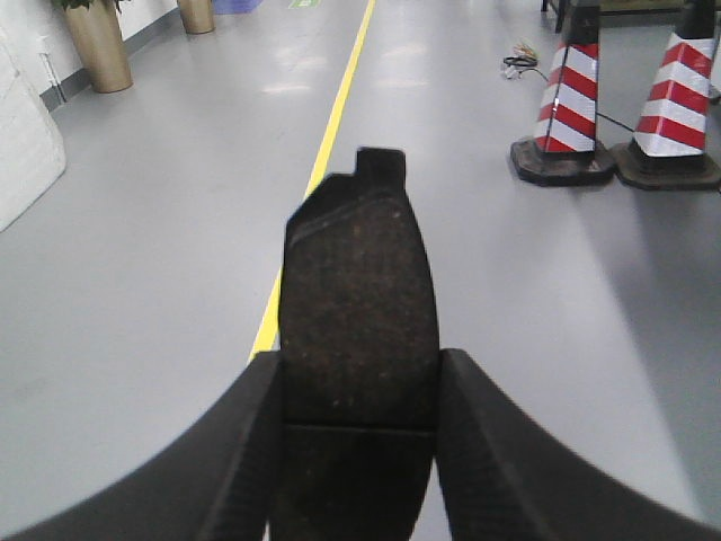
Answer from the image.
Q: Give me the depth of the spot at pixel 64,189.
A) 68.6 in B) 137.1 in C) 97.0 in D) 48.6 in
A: C
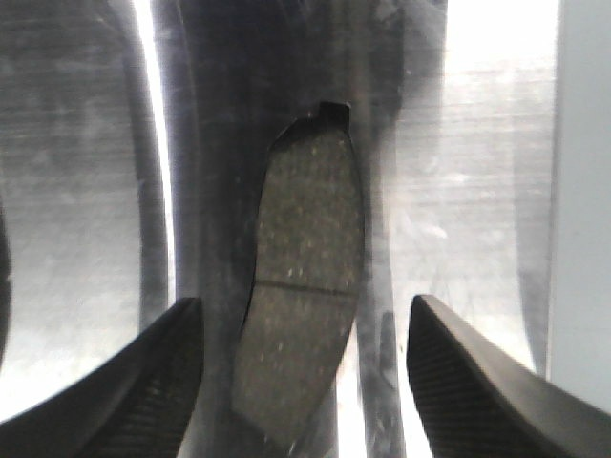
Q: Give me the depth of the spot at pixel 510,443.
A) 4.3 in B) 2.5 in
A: B
